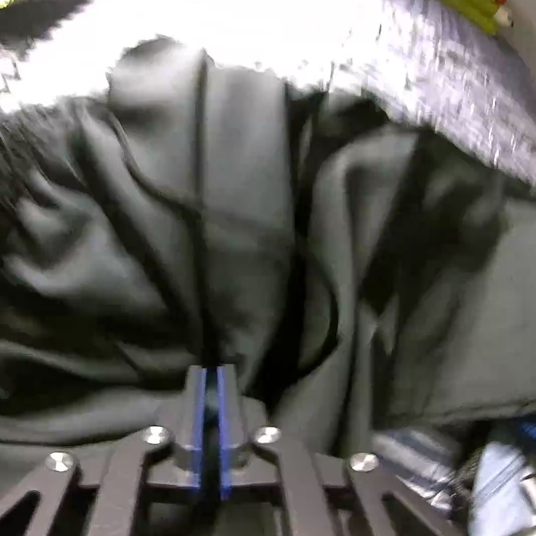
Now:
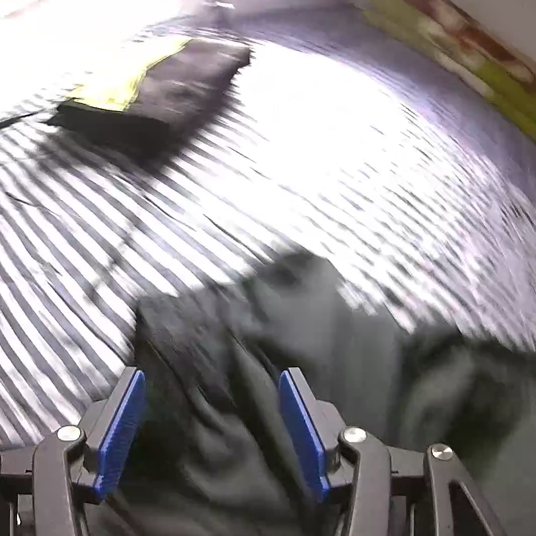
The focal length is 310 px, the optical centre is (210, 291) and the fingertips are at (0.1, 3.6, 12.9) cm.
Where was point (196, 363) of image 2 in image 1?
[36, 144]
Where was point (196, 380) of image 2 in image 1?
[34, 160]
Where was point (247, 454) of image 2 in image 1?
[89, 227]
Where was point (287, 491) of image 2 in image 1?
[156, 287]
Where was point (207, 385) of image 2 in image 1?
[47, 164]
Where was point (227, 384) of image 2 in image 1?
[71, 161]
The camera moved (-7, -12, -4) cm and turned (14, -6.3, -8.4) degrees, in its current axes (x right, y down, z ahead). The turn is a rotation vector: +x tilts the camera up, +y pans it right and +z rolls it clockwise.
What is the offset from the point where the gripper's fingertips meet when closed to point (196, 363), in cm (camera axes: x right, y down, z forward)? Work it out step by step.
Same point in image 1: (36, 144)
Lens distortion: too large to triangulate
Estimated depth: about 24.0 cm
Right of the camera = (x - centre x) * depth / focal length = (196 - 210) * 24.0 / 310 = -1.1 cm
Down from the camera = (y - centre y) * depth / focal length = (363 - 291) * 24.0 / 310 = 5.6 cm
Offset = (right, down, depth) - fingertips = (-1.1, 5.6, 24.0) - (0.1, 3.6, 12.9) = (-1.2, 2.0, 11.1) cm
Between the fingers? no
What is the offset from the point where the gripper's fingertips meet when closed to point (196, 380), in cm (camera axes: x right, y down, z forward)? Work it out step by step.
Same point in image 1: (34, 160)
Lens distortion: too large to triangulate
Estimated depth: about 23.5 cm
Right of the camera: about -1.1 cm
Down from the camera: about 6.9 cm
Offset = (right, down, depth) - fingertips = (-1.1, 6.9, 23.5) - (0.1, 3.6, 12.9) = (-1.2, 3.3, 10.6) cm
Between the fingers? no
